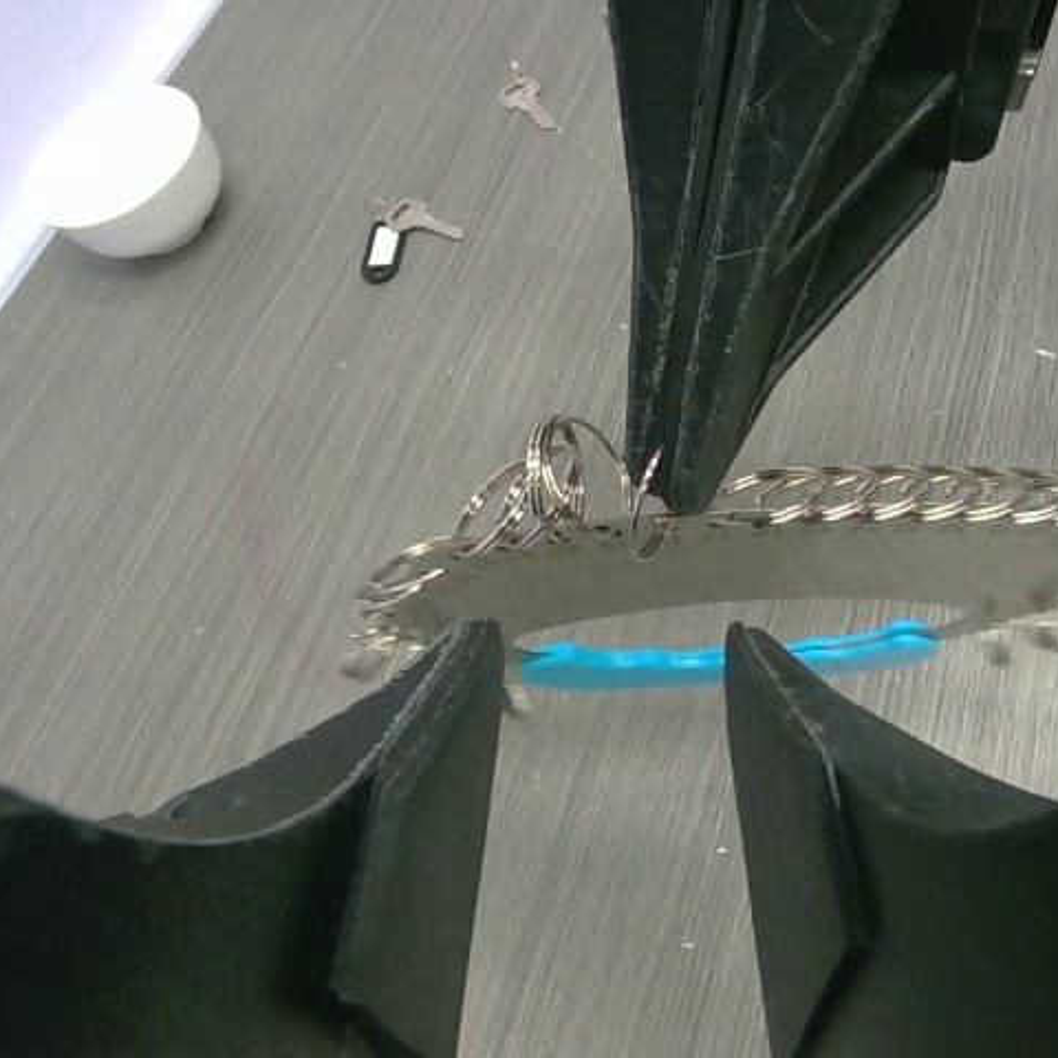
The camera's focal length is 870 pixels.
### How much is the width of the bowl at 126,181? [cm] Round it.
About 10 cm

